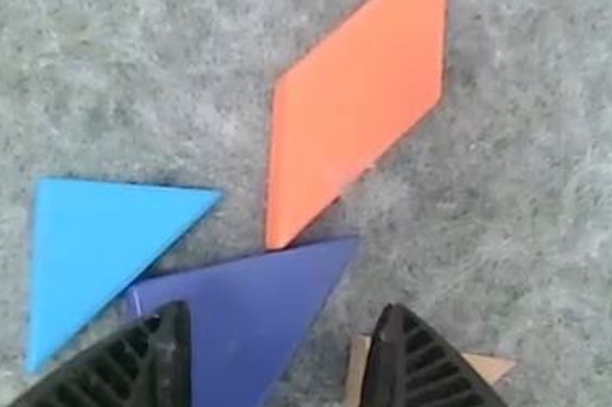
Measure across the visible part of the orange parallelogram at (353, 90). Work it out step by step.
Actual span ≈ 2.5 cm
Endpoints: (315, 50), (397, 137)
Apparent span = √((397 - 315)² + (137 - 50)²) = 120 px
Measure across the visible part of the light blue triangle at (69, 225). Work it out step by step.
Actual span ≈ 2.4 cm
Endpoints: (36, 190), (125, 284)
Apparent span = √((125 - 36)² + (284 - 190)²) = 129 px
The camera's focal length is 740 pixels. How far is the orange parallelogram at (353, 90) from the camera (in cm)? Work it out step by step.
Depth = focal length × actual span / apparent span = 740 × 2.5 / 120 = 15.4 cm
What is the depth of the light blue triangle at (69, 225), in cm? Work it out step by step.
Depth = focal length × actual span / apparent span = 740 × 2.4 / 129 = 13.8 cm
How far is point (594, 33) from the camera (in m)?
0.18
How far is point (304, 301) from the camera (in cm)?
14.7
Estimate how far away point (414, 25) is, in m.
0.16
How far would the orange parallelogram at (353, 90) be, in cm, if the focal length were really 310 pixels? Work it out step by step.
Depth = focal length × actual span / apparent span = 310 × 2.5 / 120 = 6.5 cm
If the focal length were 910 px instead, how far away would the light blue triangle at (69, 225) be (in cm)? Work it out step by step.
Depth = focal length × actual span / apparent span = 910 × 2.4 / 129 = 16.9 cm
